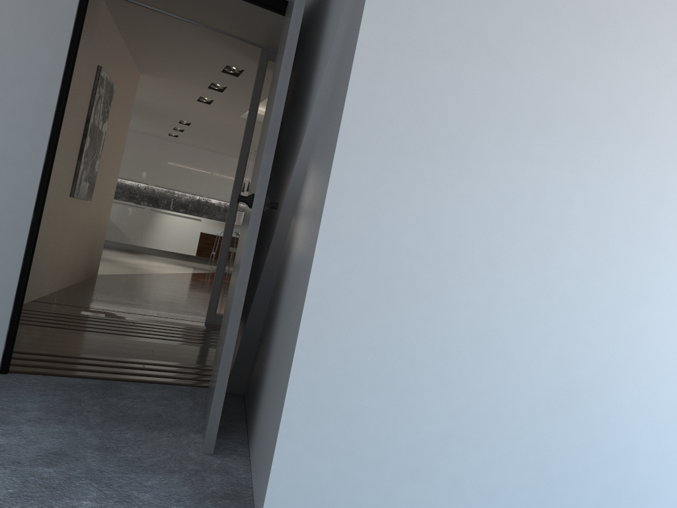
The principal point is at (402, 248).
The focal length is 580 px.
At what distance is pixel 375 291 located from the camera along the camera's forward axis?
5.67 feet

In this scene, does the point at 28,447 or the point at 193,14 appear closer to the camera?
the point at 28,447

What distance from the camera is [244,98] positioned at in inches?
287

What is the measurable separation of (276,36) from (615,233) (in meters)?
3.79

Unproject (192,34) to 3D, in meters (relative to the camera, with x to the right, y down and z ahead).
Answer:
(-1.88, -1.92, 5.22)

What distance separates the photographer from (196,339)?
4.28m

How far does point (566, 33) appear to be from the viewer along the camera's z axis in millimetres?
1902

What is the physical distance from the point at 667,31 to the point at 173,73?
6051 millimetres

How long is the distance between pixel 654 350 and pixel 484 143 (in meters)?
0.96

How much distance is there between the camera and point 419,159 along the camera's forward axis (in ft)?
5.77

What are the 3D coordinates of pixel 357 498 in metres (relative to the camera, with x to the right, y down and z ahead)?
(-0.14, 0.75, 1.73)

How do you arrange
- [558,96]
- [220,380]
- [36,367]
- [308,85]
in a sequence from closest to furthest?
[558,96] < [220,380] < [308,85] < [36,367]

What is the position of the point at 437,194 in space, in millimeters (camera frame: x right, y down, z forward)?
(107, -165, 1780)

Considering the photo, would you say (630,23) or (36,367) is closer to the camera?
(630,23)

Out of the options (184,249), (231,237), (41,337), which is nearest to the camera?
(41,337)

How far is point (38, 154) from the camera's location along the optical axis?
2.61 meters

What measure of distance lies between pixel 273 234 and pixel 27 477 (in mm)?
1214

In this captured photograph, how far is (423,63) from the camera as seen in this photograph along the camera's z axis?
175cm

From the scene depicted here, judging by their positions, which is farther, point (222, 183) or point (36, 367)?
point (222, 183)

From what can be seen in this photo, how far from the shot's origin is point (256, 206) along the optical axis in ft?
7.19

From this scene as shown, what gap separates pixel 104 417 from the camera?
2.34m

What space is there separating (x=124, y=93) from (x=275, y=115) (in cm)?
509

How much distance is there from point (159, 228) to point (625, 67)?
12.0m
